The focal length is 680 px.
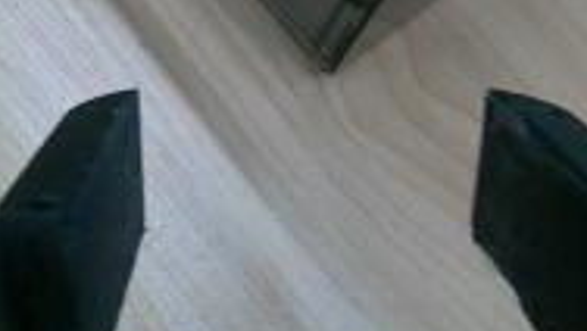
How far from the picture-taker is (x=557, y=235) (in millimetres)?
84

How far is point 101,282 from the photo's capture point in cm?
8.2

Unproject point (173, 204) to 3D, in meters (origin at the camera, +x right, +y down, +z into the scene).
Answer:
(-0.030, 0.010, 0.172)

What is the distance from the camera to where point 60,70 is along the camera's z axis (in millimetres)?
175

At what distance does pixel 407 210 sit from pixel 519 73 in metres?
0.061

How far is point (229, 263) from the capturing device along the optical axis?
0.171m

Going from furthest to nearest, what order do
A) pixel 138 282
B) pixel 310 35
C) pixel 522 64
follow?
pixel 522 64 → pixel 310 35 → pixel 138 282

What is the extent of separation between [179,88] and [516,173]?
110 millimetres

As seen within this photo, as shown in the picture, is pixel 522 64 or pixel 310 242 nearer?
pixel 310 242

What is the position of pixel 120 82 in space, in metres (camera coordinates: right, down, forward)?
(-0.046, -0.022, 0.178)

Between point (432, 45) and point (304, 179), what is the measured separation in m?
0.061

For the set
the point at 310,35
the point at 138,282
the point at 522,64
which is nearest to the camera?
the point at 138,282

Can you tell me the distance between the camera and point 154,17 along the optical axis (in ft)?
0.611

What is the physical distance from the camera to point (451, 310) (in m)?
0.181

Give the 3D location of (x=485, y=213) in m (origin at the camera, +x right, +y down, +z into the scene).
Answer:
(0.028, 0.007, 0.102)

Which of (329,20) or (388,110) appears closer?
(329,20)

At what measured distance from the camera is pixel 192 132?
17.9cm

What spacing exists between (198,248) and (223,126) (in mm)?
33

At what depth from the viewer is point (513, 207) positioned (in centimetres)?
9.3

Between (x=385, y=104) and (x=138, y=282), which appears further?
(x=385, y=104)

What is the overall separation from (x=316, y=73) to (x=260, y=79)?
0.017 meters

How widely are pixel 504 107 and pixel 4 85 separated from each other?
12.8cm

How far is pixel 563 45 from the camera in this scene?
0.218 meters
